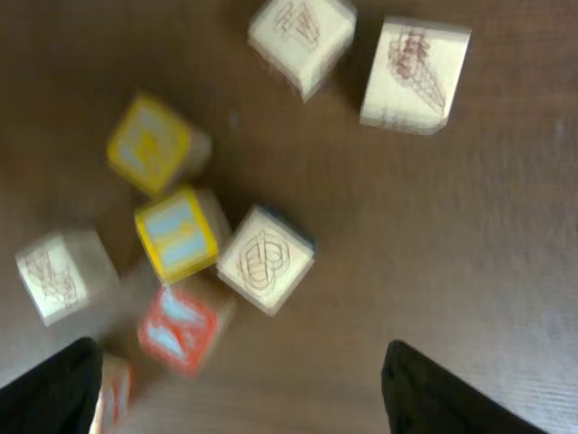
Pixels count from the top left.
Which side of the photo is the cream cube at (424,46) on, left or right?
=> Right
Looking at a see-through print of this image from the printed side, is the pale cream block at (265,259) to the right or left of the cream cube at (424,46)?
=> Left
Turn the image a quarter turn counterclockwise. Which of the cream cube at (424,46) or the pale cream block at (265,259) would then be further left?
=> The cream cube
